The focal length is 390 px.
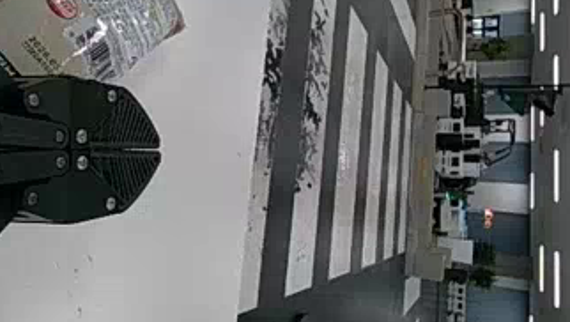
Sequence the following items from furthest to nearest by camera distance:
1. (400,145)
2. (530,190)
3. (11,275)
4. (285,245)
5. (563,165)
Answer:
(530,190)
(563,165)
(400,145)
(285,245)
(11,275)

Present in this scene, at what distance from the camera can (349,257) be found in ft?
11.169

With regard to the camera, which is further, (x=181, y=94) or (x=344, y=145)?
(x=344, y=145)

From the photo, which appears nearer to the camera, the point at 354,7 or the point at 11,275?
the point at 11,275

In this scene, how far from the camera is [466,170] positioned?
28.975 feet

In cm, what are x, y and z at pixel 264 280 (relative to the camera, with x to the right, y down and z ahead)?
(-11.0, 63.4, 206.3)

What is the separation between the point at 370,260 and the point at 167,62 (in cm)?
405.2

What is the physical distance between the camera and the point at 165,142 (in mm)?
343

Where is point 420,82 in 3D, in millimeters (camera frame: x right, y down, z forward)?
(2174, -1272, 6168)

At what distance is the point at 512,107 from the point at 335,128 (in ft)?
13.646

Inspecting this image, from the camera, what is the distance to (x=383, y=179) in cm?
448.2

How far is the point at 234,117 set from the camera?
1.432ft

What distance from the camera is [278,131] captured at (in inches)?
84.45

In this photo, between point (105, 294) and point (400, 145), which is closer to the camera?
point (105, 294)

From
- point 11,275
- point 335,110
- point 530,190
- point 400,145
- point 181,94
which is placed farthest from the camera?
point 530,190

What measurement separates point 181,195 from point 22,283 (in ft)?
0.488

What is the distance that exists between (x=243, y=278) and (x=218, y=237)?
1.547 m

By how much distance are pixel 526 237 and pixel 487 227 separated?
1082 millimetres

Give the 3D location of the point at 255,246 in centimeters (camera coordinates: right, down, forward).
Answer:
(-15.0, 43.6, 197.1)

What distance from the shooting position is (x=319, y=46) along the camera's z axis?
2612mm

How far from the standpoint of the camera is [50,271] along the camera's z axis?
9.96 inches

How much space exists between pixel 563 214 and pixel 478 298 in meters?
5.118

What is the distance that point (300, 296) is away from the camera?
2489 mm
